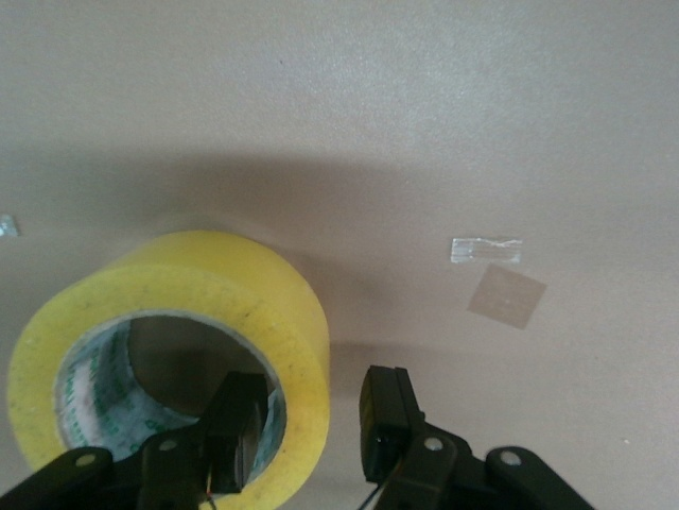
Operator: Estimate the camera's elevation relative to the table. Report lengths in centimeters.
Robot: 17.0
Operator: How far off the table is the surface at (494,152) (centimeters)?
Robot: 0.0
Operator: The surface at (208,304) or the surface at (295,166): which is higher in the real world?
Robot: surface at (208,304)
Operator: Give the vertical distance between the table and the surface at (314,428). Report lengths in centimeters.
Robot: 4.9
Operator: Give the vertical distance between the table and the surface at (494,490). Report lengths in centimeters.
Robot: 9.4
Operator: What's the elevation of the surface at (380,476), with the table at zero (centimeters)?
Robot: 7.6
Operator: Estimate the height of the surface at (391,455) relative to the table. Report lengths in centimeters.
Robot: 7.6
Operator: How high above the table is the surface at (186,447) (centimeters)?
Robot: 8.7
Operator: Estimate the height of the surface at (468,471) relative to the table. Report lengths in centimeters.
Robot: 8.9
